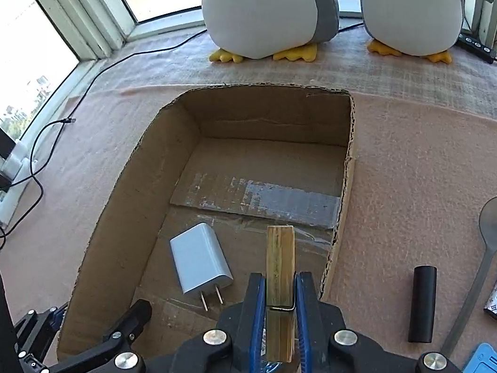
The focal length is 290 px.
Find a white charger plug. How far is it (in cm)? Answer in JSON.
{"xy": [204, 271], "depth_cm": 19.3}
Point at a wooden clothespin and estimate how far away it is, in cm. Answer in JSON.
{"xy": [279, 252], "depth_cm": 12.5}
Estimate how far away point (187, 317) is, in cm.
20.2
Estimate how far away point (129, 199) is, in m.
0.216
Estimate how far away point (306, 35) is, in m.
0.300
